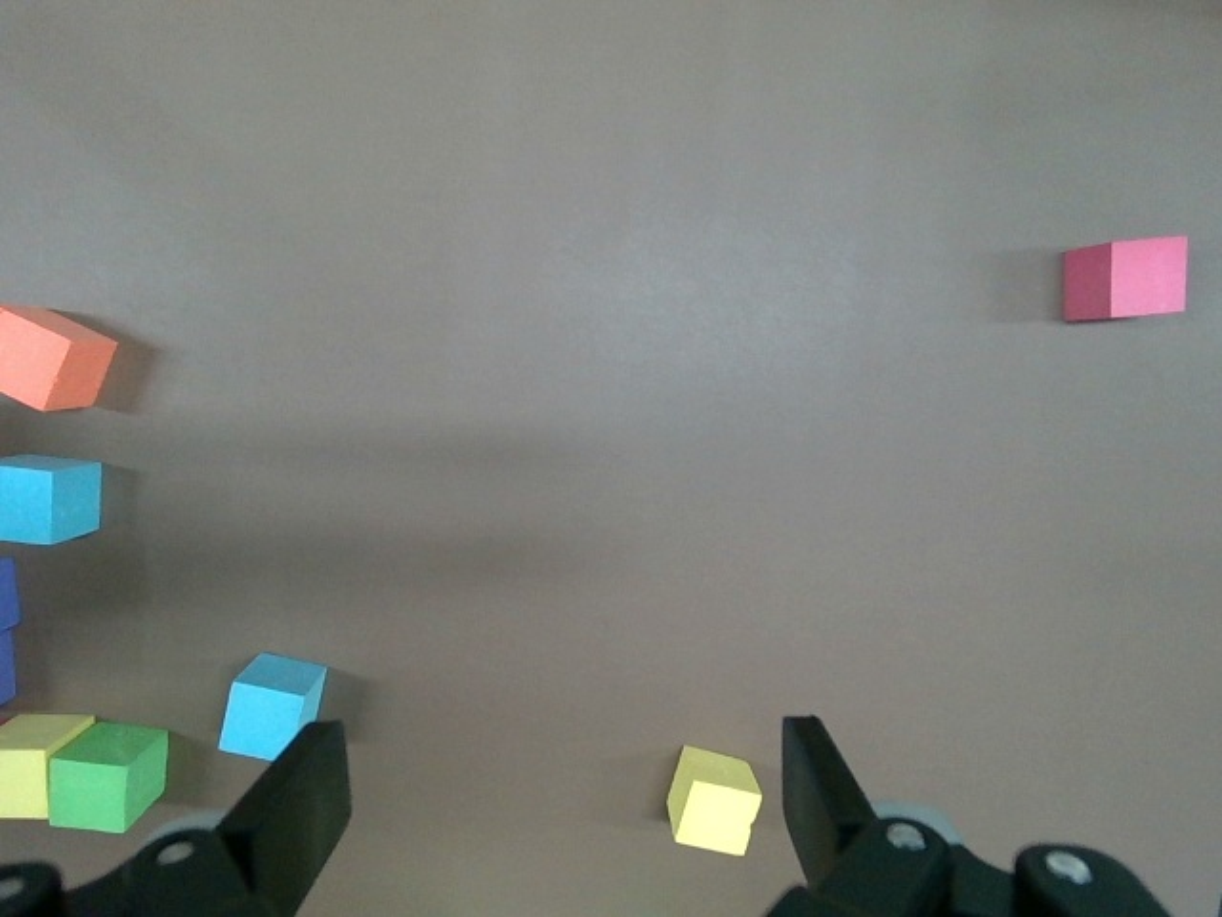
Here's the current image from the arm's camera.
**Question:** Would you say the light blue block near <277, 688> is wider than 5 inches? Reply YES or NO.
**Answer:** NO

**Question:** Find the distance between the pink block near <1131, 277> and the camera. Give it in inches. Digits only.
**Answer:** 22.7

